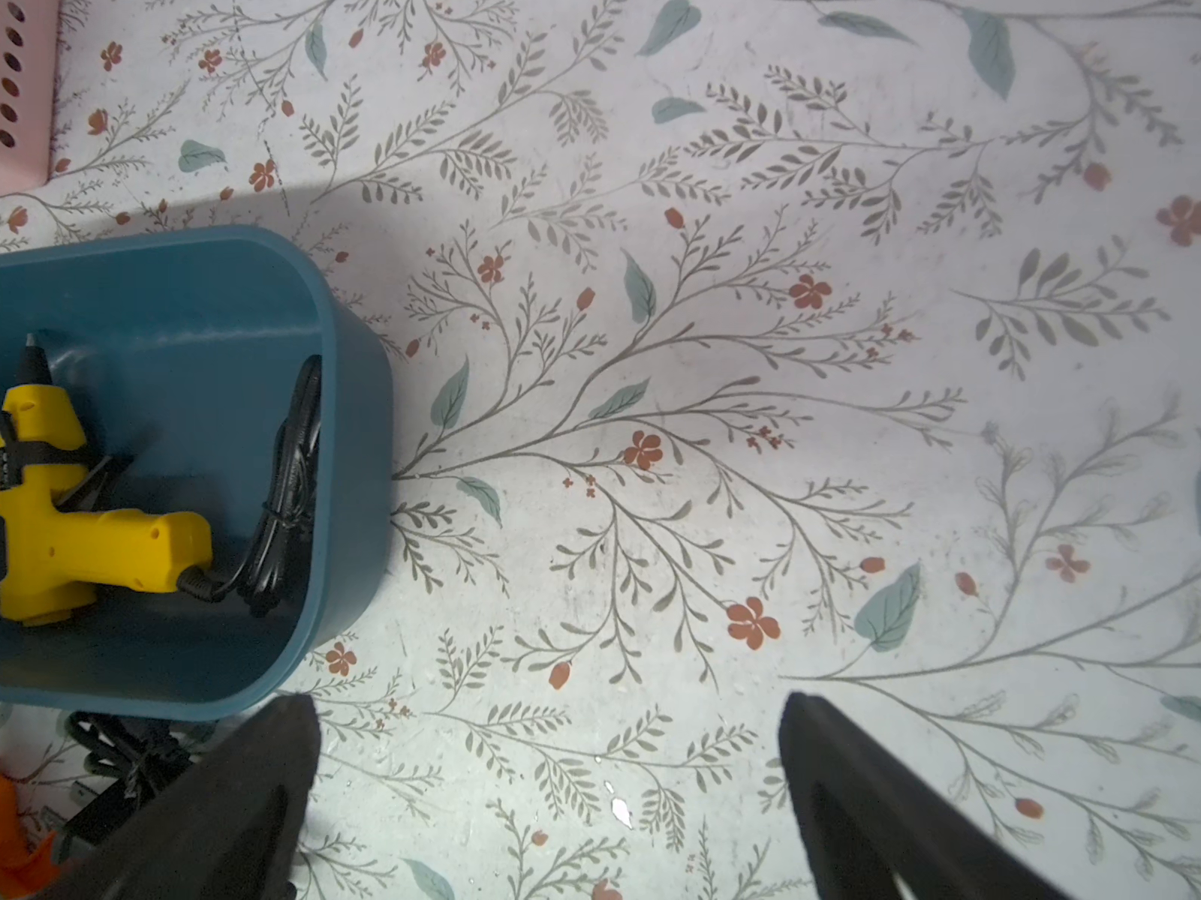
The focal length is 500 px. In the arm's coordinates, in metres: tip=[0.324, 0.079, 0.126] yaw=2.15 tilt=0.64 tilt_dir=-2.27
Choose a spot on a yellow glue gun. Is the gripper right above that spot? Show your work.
Yellow glue gun: pixel (61, 498)
Spot straight below the gripper: (611, 615)
Offset right in the image ≈ -0.261 m
Offset up in the image ≈ 0.044 m
Image right, in the arm's axes = (cos(yaw), sin(yaw)) = (cos(2.15), sin(2.15)) = (-0.547, 0.837)
Image up, in the arm's axes = (-sin(yaw), cos(yaw)) = (-0.837, -0.547)
Move = offset right × image right + offset up × image up = -0.261 × (-0.547, 0.837) + 0.044 × (-0.837, -0.547) = (0.106, -0.243) m
Target = tip + move = (0.324, 0.079) + (0.106, -0.243) = (0.430, -0.164) m
Distance to move = √(0.106² + (-0.243)²) = 0.265 m
Lined up (within 0.02 m)? 0.265 ≥ 0.02, so no
